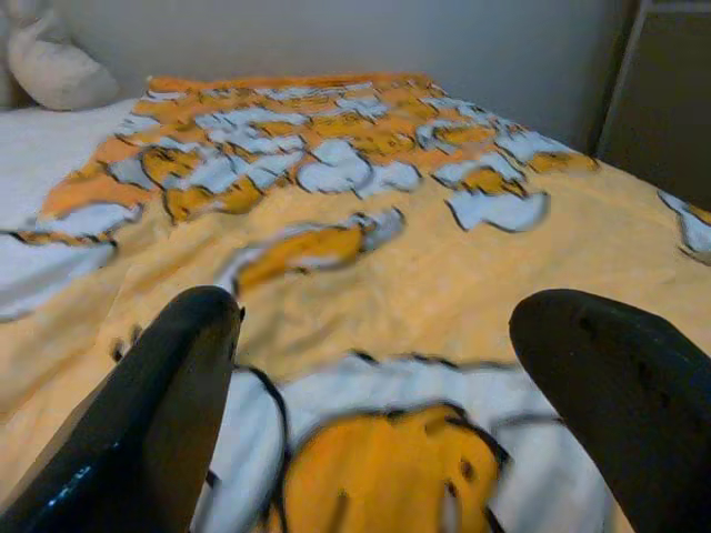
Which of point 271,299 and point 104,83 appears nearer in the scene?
point 271,299

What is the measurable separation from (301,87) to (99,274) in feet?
3.234

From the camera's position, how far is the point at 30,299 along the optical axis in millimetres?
382

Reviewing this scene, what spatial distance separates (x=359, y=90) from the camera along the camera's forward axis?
121.2 cm

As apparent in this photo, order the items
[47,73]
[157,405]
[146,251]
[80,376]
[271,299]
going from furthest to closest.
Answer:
[47,73] → [146,251] → [271,299] → [80,376] → [157,405]

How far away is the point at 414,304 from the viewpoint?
0.385m

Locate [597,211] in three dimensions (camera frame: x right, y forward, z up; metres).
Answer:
(0.280, 0.522, 0.058)

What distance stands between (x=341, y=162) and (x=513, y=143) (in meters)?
0.294

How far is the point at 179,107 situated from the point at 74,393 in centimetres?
92.5

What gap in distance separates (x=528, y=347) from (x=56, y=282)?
42.4cm

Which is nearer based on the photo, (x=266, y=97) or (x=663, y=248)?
(x=663, y=248)

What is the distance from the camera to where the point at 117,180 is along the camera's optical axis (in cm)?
62.7

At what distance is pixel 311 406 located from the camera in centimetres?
29.9

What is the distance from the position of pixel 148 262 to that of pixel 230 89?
37.62 inches

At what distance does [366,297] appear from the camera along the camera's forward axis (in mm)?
390

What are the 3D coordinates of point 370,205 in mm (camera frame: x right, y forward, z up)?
(18, 542, 67)

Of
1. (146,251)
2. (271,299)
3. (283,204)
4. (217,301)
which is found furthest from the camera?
(283,204)

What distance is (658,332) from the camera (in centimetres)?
7.1

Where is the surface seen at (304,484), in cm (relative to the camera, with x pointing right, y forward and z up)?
(-3.0, 27.0, -13.3)

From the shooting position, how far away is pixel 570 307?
86 millimetres

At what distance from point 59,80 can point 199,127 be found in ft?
1.509

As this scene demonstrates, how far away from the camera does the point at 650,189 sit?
0.595 metres

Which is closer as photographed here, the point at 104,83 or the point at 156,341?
the point at 156,341
